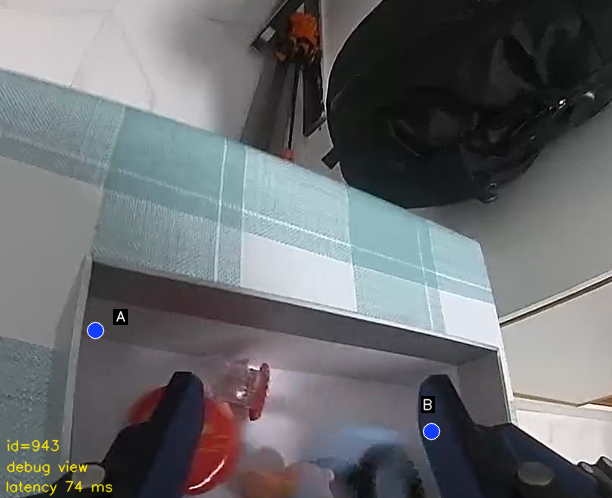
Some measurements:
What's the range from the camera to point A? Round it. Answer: 15cm
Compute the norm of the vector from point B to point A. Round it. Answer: 12cm
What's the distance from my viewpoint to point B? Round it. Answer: 10cm
